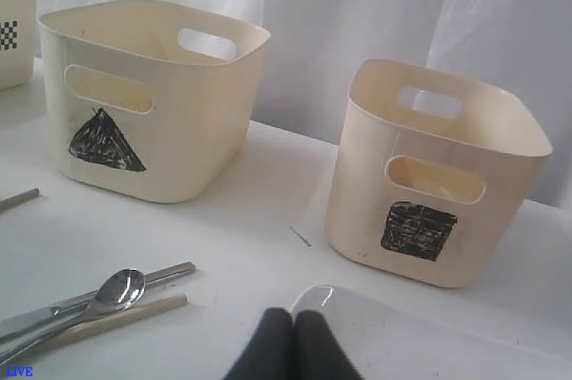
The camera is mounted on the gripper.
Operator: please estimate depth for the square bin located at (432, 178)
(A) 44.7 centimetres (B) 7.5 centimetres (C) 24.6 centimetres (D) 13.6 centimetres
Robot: A
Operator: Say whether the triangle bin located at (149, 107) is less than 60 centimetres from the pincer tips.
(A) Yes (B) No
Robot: A
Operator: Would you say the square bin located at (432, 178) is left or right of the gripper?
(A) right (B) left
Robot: A
